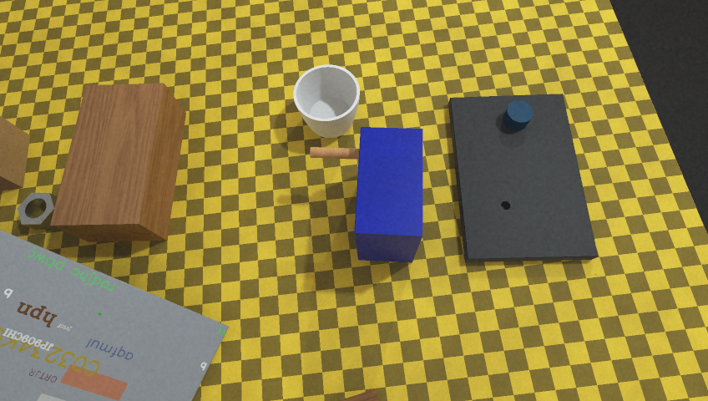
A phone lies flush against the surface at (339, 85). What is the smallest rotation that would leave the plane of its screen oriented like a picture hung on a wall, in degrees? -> 10 deg
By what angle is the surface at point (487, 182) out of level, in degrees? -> 0 deg
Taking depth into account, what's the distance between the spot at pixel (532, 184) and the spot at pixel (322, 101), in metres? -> 0.181 m
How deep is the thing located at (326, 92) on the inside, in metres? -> 0.033 m
